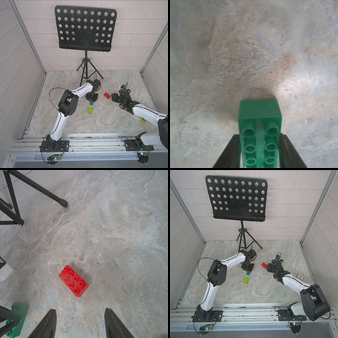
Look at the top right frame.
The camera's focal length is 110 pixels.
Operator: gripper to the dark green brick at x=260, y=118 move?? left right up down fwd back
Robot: The move is 0.0 cm left, 2.7 cm up and 0.5 cm back.
